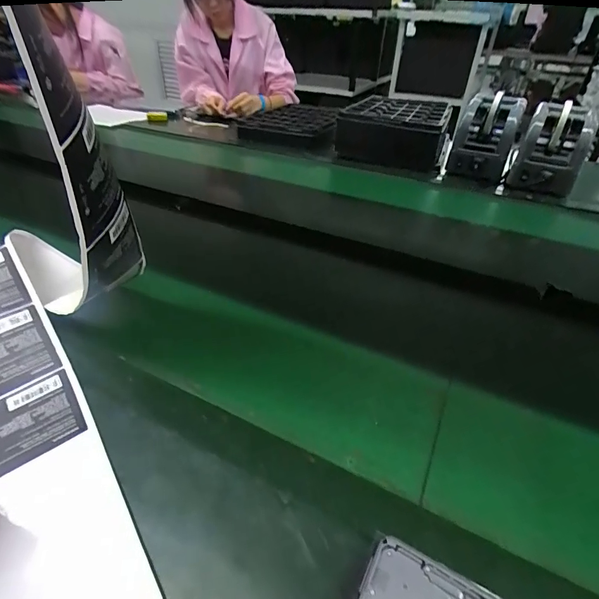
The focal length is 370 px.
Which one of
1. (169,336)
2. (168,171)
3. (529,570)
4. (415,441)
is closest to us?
(529,570)

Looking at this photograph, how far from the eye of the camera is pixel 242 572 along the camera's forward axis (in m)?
0.23

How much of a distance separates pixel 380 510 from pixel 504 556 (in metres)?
0.08

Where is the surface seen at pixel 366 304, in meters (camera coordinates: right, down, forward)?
(0.103, 0.008, 0.572)

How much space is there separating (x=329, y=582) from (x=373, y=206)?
636 mm

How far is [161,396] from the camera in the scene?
1.097ft

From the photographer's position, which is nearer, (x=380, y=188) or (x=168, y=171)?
(x=380, y=188)

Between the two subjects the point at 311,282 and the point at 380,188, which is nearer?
the point at 311,282

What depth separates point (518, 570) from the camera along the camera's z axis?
236 mm

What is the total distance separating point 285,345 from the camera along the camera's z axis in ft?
1.33

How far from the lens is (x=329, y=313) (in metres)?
0.60

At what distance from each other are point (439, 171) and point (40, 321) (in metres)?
0.80

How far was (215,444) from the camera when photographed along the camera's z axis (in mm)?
300

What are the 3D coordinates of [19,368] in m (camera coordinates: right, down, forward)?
(-0.263, 0.065, 0.349)

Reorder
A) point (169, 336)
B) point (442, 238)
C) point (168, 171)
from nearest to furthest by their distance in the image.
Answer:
point (169, 336), point (442, 238), point (168, 171)

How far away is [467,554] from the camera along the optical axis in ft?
0.81

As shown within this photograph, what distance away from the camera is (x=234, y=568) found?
235mm

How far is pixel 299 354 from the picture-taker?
39.1 centimetres

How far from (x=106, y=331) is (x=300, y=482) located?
0.28 metres

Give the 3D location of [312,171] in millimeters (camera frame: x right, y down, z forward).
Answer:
(29, -290, 841)

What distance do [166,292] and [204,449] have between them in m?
0.23

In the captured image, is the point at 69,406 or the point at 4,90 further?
the point at 4,90
